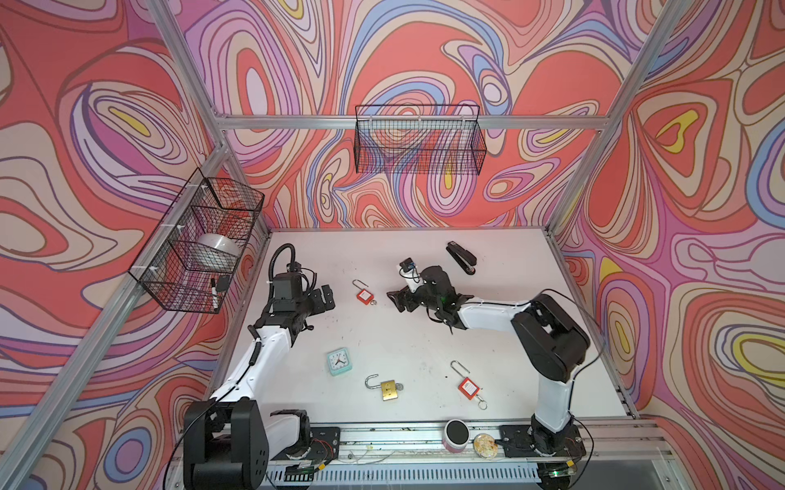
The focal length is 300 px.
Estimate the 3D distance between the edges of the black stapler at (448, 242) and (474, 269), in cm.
14.8
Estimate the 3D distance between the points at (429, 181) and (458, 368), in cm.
66.2
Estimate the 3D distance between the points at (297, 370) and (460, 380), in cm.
46.3
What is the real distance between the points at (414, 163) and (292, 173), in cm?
44.0
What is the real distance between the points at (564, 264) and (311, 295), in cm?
98.5
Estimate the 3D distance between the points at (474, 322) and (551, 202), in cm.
79.0
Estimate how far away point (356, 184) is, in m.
1.12
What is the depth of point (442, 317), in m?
0.74
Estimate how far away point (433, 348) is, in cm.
91.5
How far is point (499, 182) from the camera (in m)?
1.13
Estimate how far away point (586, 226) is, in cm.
106.5
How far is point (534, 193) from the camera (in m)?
1.17
